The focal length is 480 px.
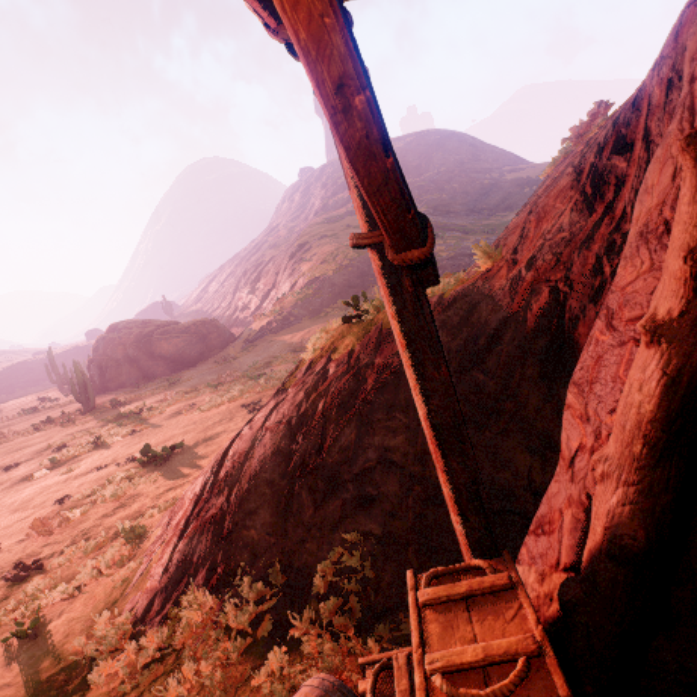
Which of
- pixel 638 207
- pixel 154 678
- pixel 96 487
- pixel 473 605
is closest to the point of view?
pixel 473 605

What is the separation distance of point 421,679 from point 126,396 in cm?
2989

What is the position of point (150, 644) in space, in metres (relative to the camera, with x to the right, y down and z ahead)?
(-2.22, 3.28, 5.67)

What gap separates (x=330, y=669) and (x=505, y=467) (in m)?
2.27

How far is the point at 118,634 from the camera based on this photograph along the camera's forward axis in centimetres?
605

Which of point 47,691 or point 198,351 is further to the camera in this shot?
point 198,351

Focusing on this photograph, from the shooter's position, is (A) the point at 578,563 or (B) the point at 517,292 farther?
(B) the point at 517,292

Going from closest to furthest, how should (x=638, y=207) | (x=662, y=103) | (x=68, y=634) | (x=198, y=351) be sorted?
(x=638, y=207) → (x=662, y=103) → (x=68, y=634) → (x=198, y=351)

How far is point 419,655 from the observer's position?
102 inches

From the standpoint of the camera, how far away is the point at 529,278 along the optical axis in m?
5.30

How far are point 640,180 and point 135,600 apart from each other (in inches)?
304

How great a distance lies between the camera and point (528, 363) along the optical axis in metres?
4.93

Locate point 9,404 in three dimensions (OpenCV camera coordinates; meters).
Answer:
(-37.83, 6.04, 54.19)

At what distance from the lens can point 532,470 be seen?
4.48 metres

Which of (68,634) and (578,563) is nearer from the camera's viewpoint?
(578,563)

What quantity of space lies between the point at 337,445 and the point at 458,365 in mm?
1665

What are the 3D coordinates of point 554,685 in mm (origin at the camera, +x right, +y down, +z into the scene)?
(893, 1453, 2247)

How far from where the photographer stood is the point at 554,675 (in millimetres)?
2273

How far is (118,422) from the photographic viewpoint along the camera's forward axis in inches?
818

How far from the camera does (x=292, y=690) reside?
4349 millimetres

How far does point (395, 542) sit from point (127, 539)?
5782 millimetres

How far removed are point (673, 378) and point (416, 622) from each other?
1876 mm

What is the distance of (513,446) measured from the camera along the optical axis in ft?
15.4
